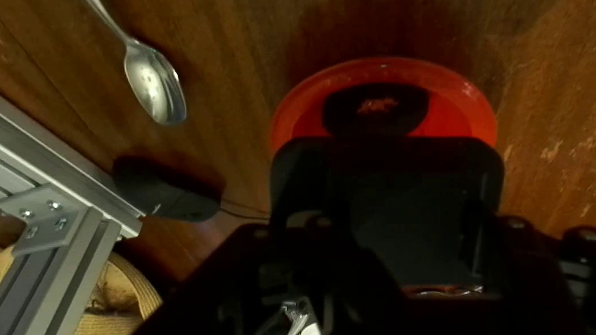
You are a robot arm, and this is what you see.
What distance is the metal spoon at [148, 75] from the camera at in cm? Round it. 30 centimeters
Looking at this photo, is the surface at [262, 166] or the surface at [231, 70] farther from where the picture was taken? The surface at [262, 166]
Nearer to camera: the surface at [394, 48], or the surface at [44, 190]? The surface at [394, 48]
